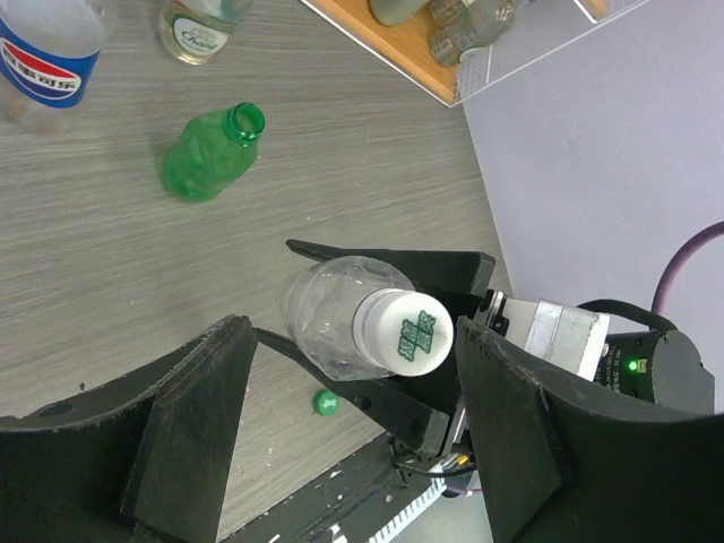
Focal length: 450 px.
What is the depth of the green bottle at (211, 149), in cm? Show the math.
Real size ≈ 5.9 cm
Endpoints: (186, 124), (239, 176)
Apparent size = sqrt((239 - 186)^2 + (176 - 124)^2) = 74 px
Distance from the camera = focal length * real size / apparent size = 450 * 5.9 / 74 = 35.9 cm
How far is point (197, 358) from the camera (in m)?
0.105
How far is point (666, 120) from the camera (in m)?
0.588
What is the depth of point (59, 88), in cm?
31.2
